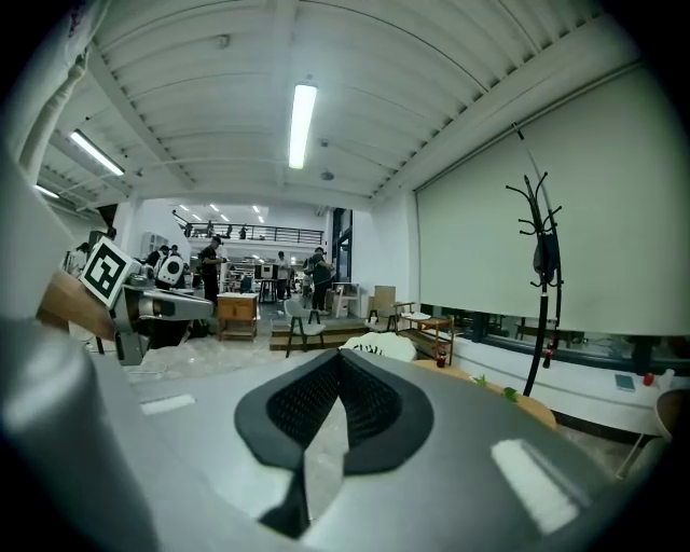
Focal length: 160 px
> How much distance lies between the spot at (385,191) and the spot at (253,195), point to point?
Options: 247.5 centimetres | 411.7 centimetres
247.5 centimetres
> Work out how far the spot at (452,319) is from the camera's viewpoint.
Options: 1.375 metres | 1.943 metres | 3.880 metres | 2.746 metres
1.375 metres
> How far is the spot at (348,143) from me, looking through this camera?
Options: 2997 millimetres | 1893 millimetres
1893 millimetres
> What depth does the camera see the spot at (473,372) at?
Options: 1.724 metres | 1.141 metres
1.141 metres
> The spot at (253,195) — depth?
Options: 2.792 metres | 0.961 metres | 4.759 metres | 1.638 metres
2.792 metres
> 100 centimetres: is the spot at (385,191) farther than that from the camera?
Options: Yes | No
Yes
